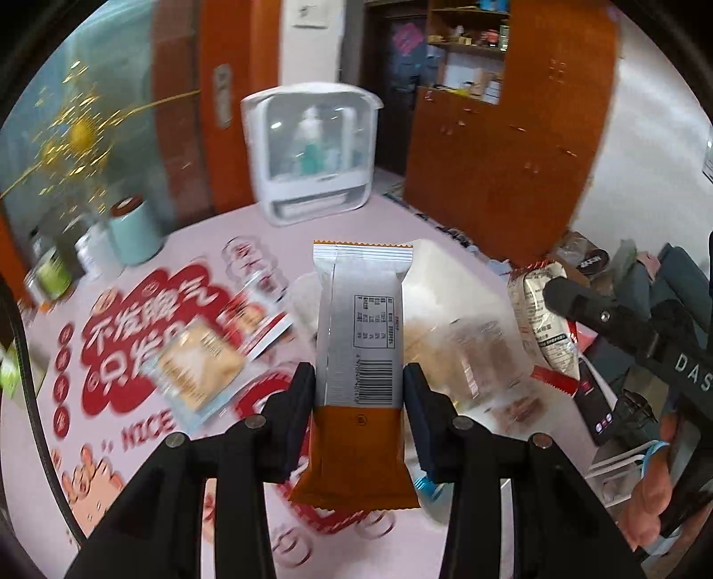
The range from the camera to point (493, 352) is 28 centimeters.
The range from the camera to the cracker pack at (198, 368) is 29 centimeters.
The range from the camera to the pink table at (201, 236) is 54 centimeters.
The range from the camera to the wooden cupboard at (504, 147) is 135 centimeters.
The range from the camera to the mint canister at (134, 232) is 42 centimeters.
